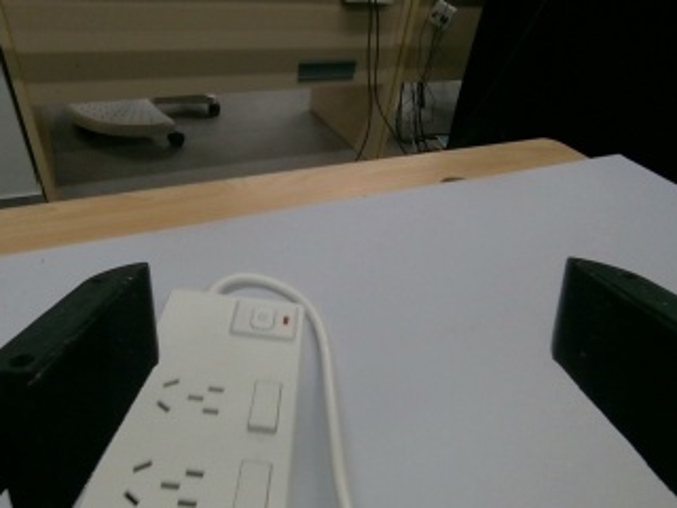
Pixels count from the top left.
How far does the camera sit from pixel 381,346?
The camera sees pixel 381,346 at a depth of 31 cm.
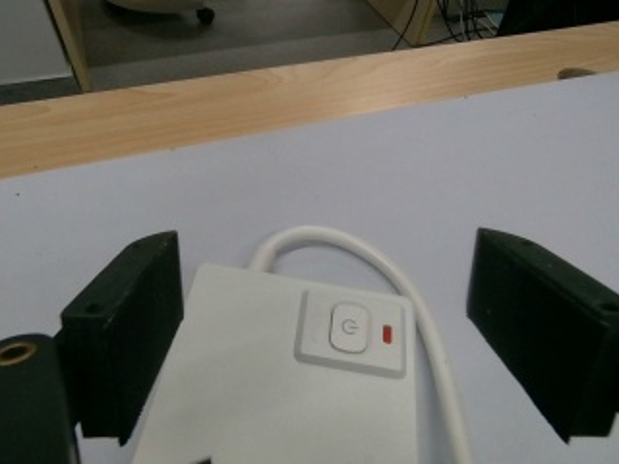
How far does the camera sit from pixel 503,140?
The camera sees pixel 503,140 at a depth of 27 cm.
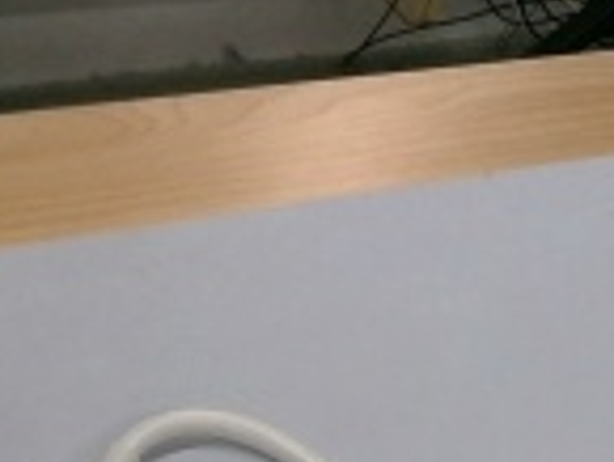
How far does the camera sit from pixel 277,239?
The camera sees pixel 277,239 at a depth of 31 cm.
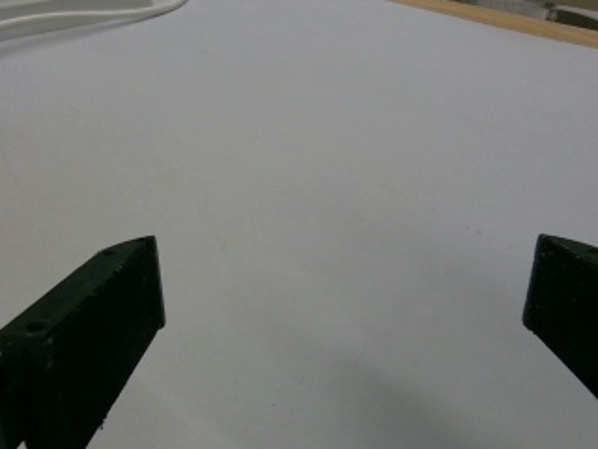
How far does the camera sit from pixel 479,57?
The camera sees pixel 479,57 at a depth of 31 cm.
